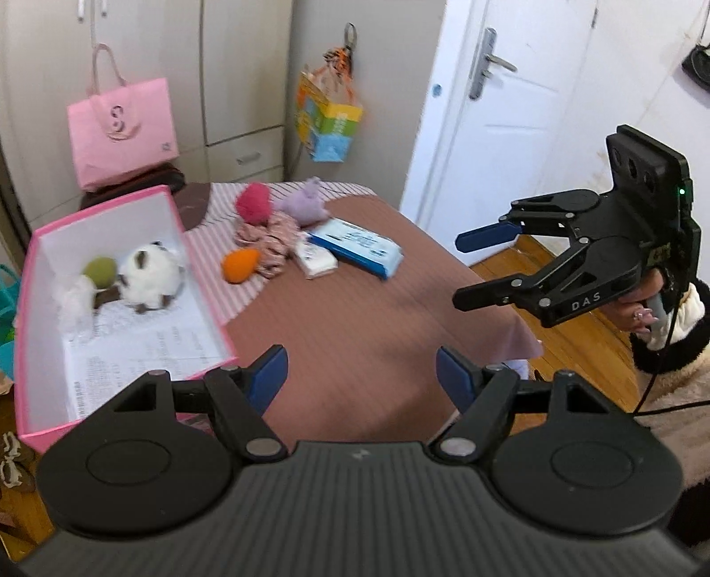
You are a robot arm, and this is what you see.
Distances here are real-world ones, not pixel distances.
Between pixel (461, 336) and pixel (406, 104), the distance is 63.2 cm.
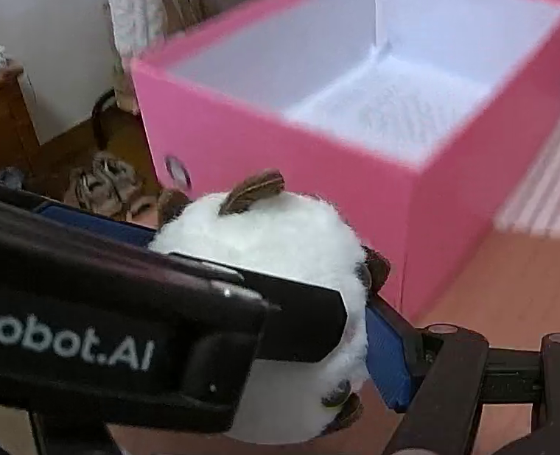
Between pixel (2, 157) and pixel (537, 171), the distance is 115.6 cm.
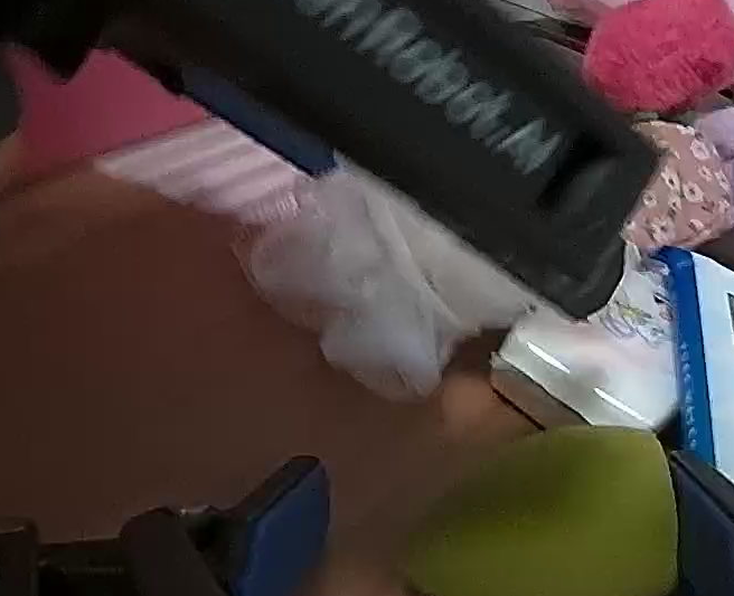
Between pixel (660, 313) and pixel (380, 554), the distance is 10.1 cm.
